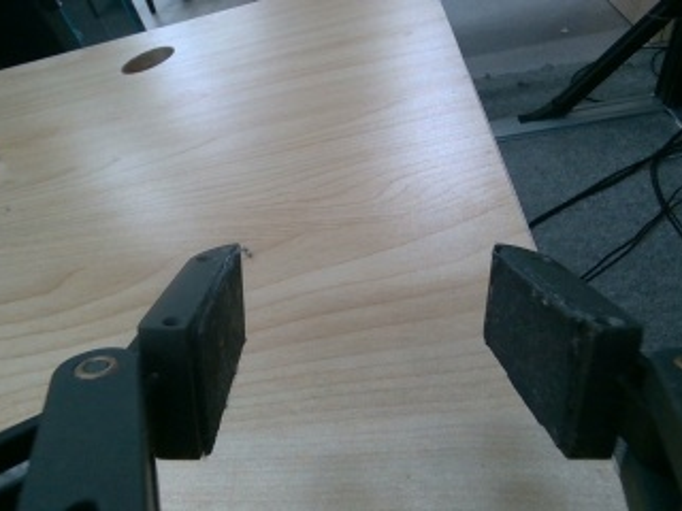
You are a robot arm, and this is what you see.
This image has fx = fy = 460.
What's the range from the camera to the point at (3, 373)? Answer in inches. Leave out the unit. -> 7.2
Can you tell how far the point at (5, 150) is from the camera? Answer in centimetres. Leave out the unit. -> 33.6
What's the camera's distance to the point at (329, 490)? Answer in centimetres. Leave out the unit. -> 12.6
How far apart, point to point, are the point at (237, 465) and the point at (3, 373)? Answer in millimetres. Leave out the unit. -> 116
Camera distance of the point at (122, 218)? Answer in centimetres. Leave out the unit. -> 23.8
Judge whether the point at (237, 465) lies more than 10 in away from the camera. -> no
